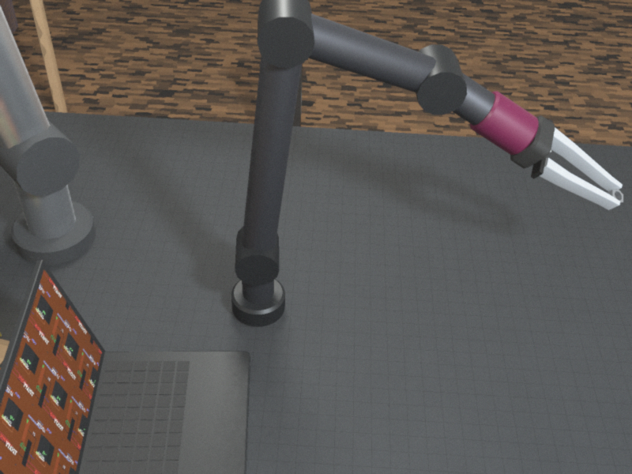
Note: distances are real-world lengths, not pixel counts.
Measured point to point, the point at (218, 187) and the point at (451, 88) are five hundred forty-five millimetres apart.
The point at (65, 430) appears at a camera distance of eight hundred seventy-five millimetres.
Taking depth into account, the point at (45, 443) and the point at (65, 430) are forty-eight millimetres apart.
